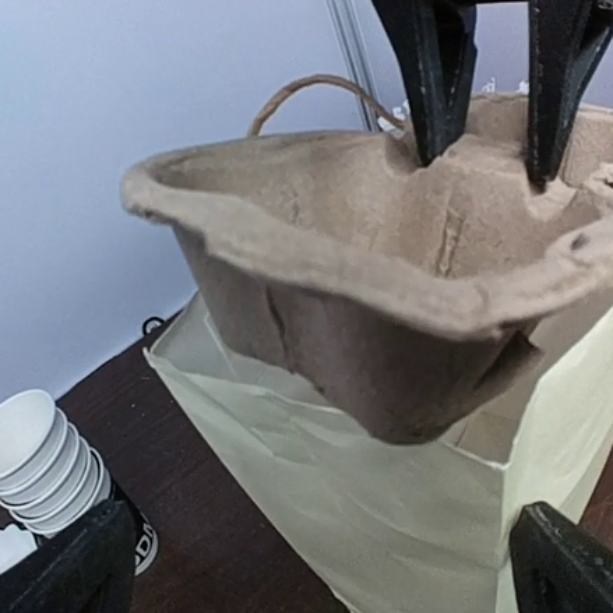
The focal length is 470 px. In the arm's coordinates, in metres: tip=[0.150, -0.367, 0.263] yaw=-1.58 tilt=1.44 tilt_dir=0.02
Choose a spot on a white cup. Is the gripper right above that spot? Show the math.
White cup: at (45, 483)
Spot straight below the gripper: below the picture
Error right in the picture ≈ -0.226 m
Error up in the picture ≈ 0.106 m
Picture right, in the arm's axes = (cos(yaw), sin(yaw)) = (cos(-1.58), sin(-1.58)) = (-0.009, -1.000)
Picture up, in the arm's axes = (-sin(yaw), cos(yaw)) = (1.000, -0.009)
Move = error right * picture right + error up * picture up = -0.226 * (-0.009, -1.000) + 0.106 * (1.000, -0.009) = (0.108, 0.225) m
Target = tip + move = (0.150, -0.367) + (0.108, 0.225) = (0.258, -0.142) m
Distance to move = sqrt(0.108^2 + 0.225^2) = 0.250 m
Lined up (within 0.02 m)? 0.250 >= 0.02, so no
